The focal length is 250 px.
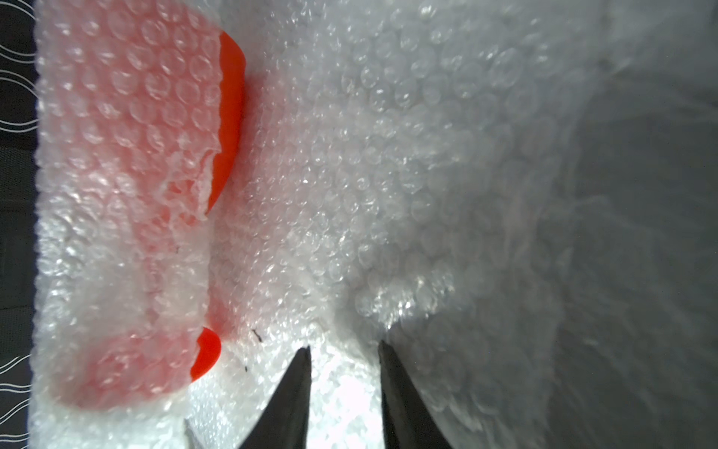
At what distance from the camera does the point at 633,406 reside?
0.194 feet

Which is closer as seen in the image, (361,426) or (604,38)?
(604,38)

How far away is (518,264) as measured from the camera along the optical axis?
7.3cm

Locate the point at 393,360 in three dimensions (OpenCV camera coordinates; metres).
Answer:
(0.014, 0.043, 0.083)

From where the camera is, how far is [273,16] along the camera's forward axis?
14.3cm

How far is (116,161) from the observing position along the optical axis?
8.9cm

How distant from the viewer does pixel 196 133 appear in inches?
4.15

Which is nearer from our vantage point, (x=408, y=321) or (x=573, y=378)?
(x=573, y=378)

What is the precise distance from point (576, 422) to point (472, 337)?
28 mm

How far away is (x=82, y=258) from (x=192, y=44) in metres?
0.09

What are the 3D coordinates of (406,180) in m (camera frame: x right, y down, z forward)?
(0.021, -0.014, 0.094)

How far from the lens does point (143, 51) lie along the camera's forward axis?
0.09 m

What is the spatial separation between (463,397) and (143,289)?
125 mm

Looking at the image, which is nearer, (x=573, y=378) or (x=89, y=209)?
(x=573, y=378)

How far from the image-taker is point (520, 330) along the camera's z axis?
7.2cm

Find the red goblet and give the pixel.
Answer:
(229, 116)

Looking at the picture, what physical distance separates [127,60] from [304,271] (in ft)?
0.33

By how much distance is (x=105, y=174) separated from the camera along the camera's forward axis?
8.8 cm
